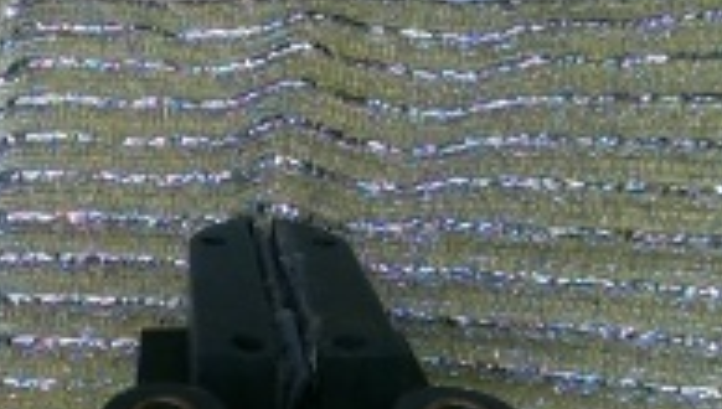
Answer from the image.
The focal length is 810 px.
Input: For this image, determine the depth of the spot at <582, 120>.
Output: The depth is 0.137 m.
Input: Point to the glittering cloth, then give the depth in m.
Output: <444, 232>, 0.131 m
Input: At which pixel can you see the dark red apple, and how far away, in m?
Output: I can't answer that: there isn't a dark red apple in the photo.
